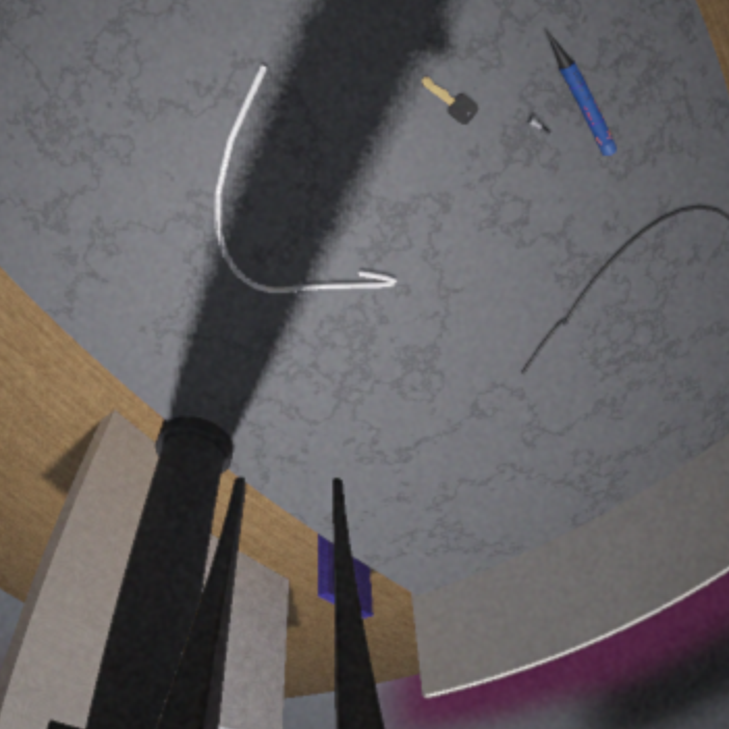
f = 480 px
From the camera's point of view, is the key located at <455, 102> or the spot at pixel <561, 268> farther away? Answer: The spot at pixel <561, 268>
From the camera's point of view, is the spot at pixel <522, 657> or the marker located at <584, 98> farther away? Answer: The spot at pixel <522, 657>
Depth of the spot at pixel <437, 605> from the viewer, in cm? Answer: 79.2cm
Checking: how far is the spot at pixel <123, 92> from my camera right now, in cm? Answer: 29.6cm
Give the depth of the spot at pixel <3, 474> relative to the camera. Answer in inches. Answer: 79.3in
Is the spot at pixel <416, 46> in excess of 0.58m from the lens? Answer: No
